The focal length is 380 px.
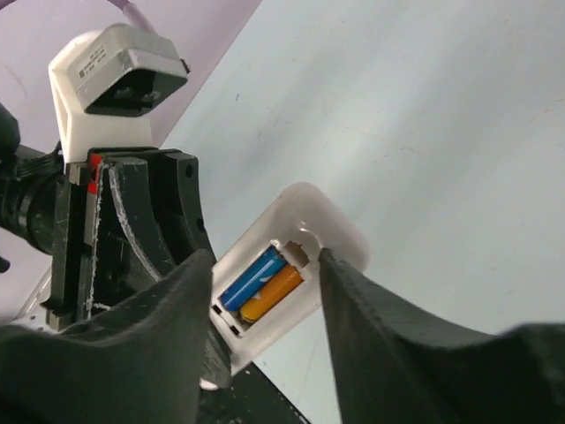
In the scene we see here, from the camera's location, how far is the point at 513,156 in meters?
0.395

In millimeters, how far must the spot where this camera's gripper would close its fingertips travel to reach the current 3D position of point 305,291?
30

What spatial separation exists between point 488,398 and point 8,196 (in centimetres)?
25.8

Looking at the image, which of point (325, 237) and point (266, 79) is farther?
point (266, 79)

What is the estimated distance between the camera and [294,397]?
41.1 cm

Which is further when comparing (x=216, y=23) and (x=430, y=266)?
(x=216, y=23)

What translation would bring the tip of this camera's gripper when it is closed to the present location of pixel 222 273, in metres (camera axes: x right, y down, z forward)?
(-0.022, 0.012, 0.034)

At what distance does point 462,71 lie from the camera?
451 mm

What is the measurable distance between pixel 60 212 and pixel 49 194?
0.033 m

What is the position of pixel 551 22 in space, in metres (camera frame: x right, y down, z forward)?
(0.294, -0.207, 0.425)

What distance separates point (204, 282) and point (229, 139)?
0.482m

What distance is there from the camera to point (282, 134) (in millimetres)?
538

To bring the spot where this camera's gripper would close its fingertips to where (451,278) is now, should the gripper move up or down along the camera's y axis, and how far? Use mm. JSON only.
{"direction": "down", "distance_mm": 48}

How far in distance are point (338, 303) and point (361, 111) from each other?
16.66 inches

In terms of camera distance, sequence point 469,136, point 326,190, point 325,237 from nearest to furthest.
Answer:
point 325,237, point 469,136, point 326,190

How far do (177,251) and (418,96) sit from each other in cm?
37.1

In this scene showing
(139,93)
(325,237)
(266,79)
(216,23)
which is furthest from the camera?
(216,23)

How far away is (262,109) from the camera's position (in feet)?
1.874

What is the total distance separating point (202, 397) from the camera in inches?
17.91

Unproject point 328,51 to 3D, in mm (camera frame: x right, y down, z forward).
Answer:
(66, -232, 552)

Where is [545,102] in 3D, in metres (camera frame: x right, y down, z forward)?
(0.270, -0.113, 0.399)

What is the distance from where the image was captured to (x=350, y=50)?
53.4 cm

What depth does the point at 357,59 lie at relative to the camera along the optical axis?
0.524 metres

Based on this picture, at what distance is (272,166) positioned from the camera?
20.80 inches

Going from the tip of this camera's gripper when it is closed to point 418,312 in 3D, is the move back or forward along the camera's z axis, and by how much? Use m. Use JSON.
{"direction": "back", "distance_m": 0.064}

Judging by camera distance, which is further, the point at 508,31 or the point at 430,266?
the point at 508,31

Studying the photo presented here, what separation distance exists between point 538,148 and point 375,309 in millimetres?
390
